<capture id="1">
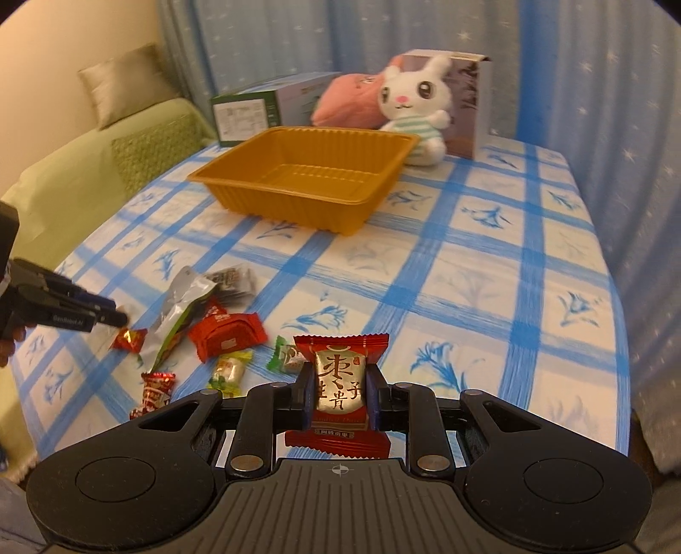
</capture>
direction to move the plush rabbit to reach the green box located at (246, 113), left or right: left
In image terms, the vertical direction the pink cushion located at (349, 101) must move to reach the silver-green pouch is down.
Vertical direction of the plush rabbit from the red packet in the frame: up
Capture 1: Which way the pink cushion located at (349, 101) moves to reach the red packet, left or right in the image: left.
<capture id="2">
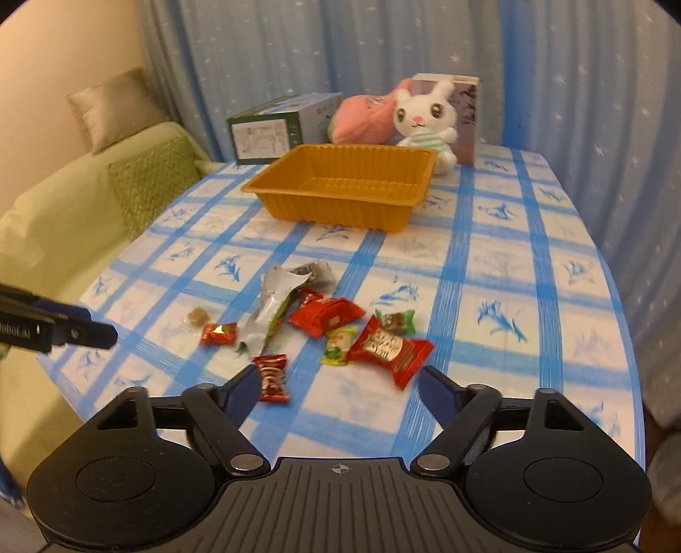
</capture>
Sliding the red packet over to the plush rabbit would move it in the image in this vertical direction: up.
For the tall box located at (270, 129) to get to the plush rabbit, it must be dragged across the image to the right.
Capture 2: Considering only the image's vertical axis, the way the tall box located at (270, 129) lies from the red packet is up.
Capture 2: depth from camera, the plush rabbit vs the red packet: farther
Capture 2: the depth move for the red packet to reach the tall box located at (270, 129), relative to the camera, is farther
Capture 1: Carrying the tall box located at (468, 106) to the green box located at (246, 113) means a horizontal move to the left in the frame.
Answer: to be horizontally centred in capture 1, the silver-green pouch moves right.
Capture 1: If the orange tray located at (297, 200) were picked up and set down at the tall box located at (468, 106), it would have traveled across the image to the right.
